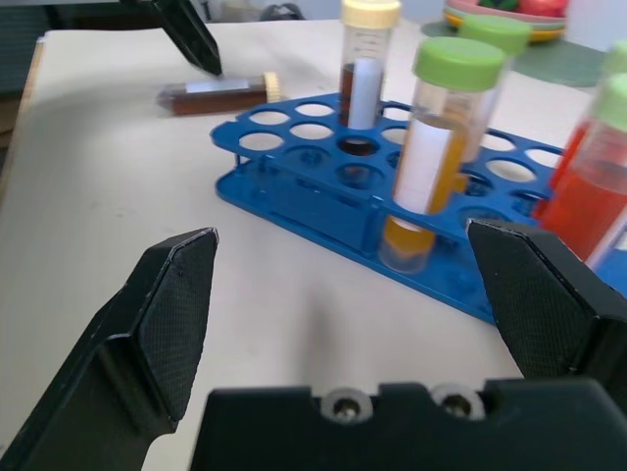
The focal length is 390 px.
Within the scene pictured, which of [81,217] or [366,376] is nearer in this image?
[366,376]

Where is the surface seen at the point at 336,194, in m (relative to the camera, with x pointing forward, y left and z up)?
(0.214, -0.015, 0.022)

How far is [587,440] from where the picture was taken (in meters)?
0.04

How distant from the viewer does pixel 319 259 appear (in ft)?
0.75

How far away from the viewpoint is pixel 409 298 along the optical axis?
209 mm

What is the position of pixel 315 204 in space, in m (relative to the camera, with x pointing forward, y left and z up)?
(0.222, -0.004, 0.017)

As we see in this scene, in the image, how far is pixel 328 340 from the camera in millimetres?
186

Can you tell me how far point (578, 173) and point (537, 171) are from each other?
88 millimetres

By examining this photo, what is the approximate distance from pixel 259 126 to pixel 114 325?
21.9cm

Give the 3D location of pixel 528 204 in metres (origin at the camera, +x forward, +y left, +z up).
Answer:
(0.213, -0.122, 0.016)

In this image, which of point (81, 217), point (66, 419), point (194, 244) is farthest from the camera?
point (81, 217)

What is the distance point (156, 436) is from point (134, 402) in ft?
0.03

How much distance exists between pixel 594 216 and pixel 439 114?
7.2 cm

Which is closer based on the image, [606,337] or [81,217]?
[606,337]

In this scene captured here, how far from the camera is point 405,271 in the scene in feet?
0.69

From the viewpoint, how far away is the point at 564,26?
63.3 centimetres

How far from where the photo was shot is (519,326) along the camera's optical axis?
3.12 inches

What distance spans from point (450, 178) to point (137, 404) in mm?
158

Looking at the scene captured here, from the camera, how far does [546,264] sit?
7.2cm

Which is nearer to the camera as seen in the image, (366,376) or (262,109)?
(366,376)

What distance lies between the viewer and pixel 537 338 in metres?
0.07

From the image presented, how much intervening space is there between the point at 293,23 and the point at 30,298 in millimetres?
632

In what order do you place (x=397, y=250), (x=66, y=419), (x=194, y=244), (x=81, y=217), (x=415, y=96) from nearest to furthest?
(x=66, y=419), (x=194, y=244), (x=415, y=96), (x=397, y=250), (x=81, y=217)
